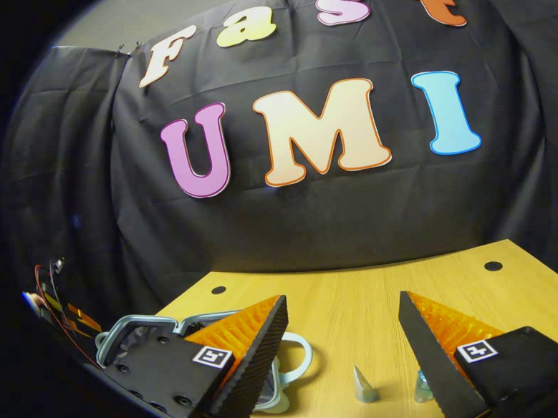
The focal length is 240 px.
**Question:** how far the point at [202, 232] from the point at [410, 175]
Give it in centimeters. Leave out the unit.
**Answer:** 72.0

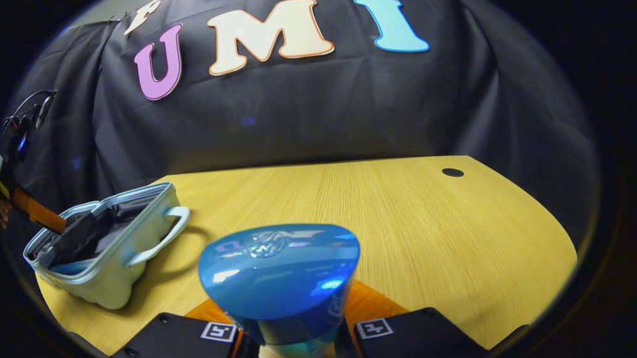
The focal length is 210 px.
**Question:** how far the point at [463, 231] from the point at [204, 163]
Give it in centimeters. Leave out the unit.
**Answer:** 74.5

